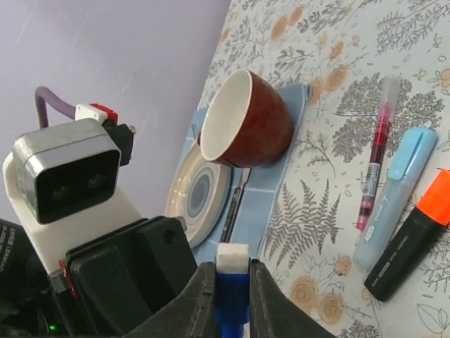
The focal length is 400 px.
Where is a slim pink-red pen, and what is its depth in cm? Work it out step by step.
Pixel: (375, 146)
Edges: (360, 230), (393, 80)
Size in pixels = sqrt((393 - 360)^2 + (230 - 80)^2) = 154 px
True size ≈ 13.7 cm
Depth = focal length * true size / size in pixels = 400 * 13.7 / 154 = 35.6 cm
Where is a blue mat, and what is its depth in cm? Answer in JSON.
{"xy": [297, 97], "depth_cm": 48.2}
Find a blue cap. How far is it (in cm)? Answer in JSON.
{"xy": [233, 302], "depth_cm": 14.2}
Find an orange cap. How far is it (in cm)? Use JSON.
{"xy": [447, 194], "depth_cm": 27.0}
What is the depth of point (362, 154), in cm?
37.2
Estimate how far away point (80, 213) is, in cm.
20.4
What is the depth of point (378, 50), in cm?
39.0
